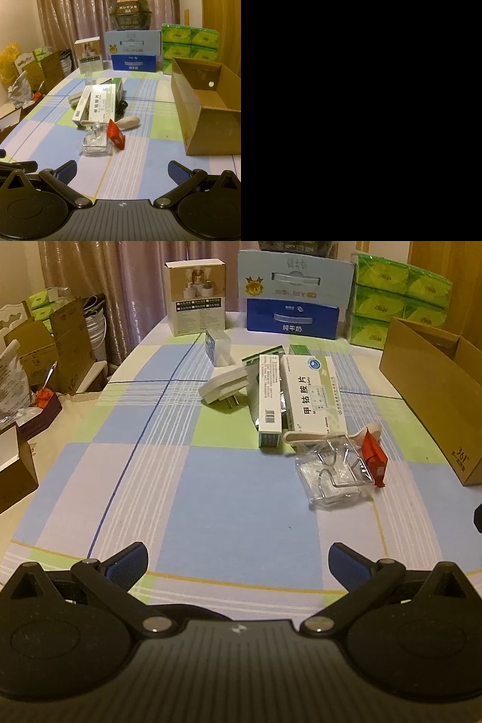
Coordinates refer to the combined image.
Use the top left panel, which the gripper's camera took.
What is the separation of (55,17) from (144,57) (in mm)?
1644

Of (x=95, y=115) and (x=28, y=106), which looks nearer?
(x=95, y=115)

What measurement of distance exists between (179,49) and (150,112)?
1.166 feet

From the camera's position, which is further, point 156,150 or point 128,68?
point 128,68

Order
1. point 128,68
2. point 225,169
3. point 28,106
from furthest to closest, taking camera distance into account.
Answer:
point 28,106, point 128,68, point 225,169

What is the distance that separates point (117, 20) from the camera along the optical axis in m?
0.533

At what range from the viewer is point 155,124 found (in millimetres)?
368

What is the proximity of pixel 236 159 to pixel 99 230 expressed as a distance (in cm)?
35.8

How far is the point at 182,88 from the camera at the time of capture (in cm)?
32.0

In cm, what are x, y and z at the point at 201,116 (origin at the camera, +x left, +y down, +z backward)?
(-13.7, -0.7, -20.9)

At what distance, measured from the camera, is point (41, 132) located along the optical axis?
386mm

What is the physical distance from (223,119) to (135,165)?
19.8 cm

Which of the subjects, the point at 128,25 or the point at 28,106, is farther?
the point at 28,106

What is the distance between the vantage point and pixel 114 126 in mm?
299

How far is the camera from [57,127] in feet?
1.301

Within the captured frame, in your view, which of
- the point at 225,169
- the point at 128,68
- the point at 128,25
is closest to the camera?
the point at 225,169

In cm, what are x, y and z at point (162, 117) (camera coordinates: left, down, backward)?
(-12.1, -0.8, -38.8)

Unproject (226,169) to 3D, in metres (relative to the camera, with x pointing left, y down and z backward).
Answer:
(-0.237, 0.105, -0.228)

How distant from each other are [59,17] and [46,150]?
188.3cm

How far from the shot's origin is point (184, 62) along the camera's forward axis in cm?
43.8

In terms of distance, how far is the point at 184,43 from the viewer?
1.617 feet

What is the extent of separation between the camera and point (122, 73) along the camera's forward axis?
0.669m

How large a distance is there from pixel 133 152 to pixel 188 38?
0.532 meters
